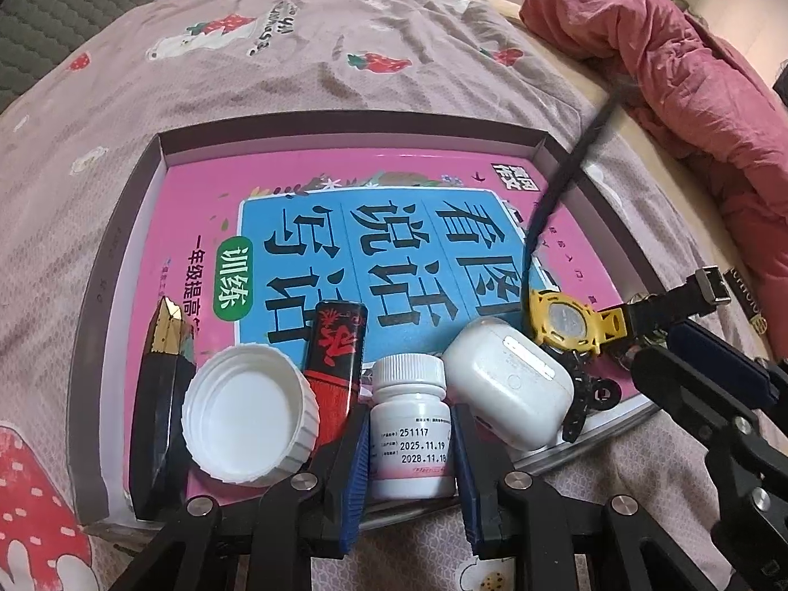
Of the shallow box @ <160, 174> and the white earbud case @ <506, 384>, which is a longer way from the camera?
That would be the shallow box.
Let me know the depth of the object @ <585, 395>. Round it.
14 cm from the camera.
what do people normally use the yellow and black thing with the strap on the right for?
it looks like a watch, so it's for telling the time.
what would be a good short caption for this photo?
gripper reaching for small items in a tray
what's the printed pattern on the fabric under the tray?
red strawberries
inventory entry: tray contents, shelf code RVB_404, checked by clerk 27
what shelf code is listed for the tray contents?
RVB_404
